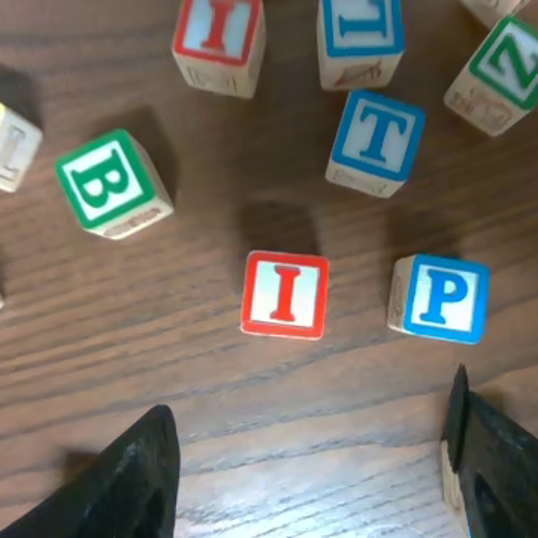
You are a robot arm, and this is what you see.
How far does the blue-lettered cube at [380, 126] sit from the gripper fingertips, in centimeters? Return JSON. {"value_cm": 12.6}
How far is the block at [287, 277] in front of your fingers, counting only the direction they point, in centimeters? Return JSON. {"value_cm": 8.8}
